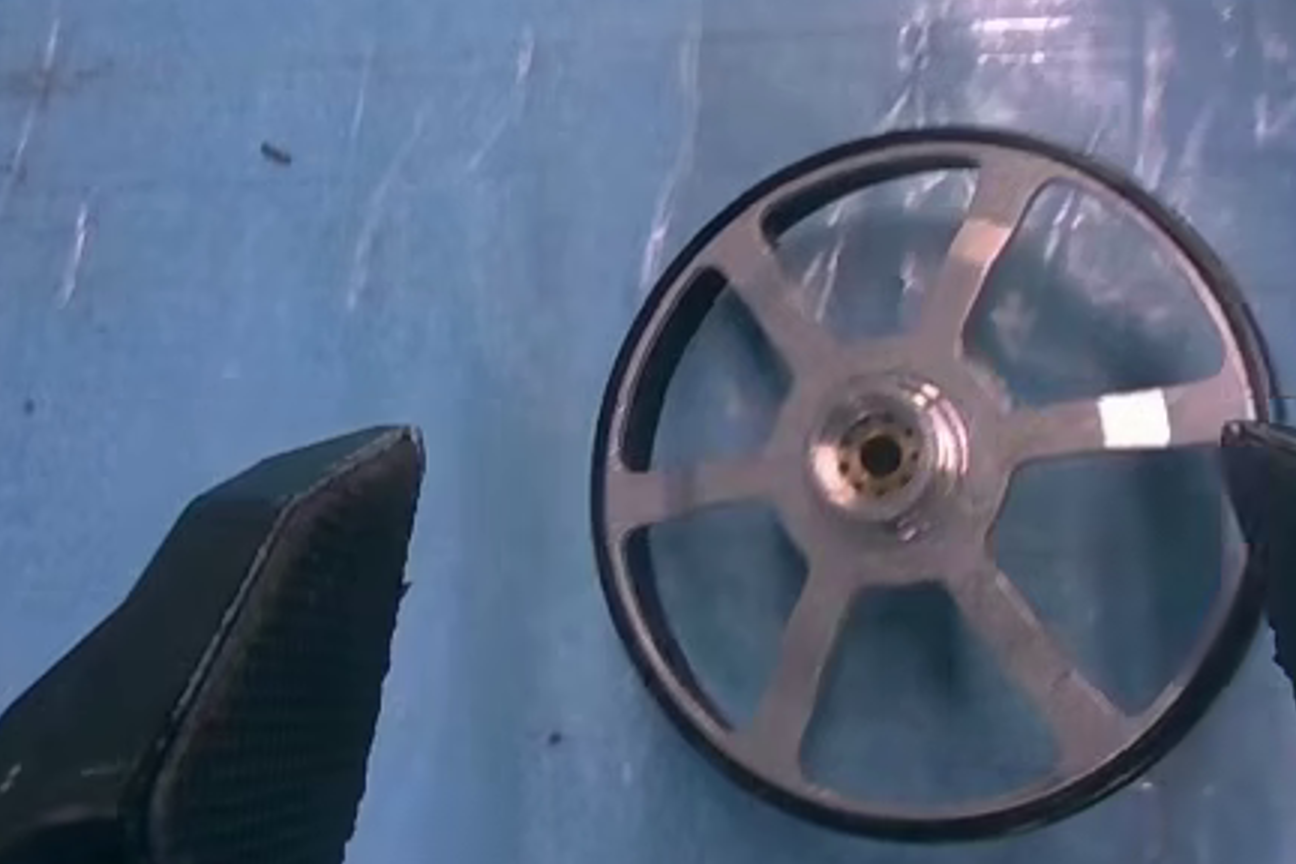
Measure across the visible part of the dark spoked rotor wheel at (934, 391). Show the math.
Actual span ≈ 8.2 cm
Endpoints: (904, 838), (952, 129)
Span in the image = √((952 − 904)² + (838 − 129)²) = 711 px
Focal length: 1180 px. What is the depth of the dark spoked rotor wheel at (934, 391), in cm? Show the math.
Depth = focal length × actual span / span in the image = 1180 × 8.2 / 711 = 13.6 cm
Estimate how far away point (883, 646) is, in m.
0.154
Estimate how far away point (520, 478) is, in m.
0.171
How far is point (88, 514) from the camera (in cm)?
18.6
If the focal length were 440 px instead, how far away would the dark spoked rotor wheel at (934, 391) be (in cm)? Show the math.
Depth = focal length × actual span / span in the image = 440 × 8.2 / 711 = 5.1 cm
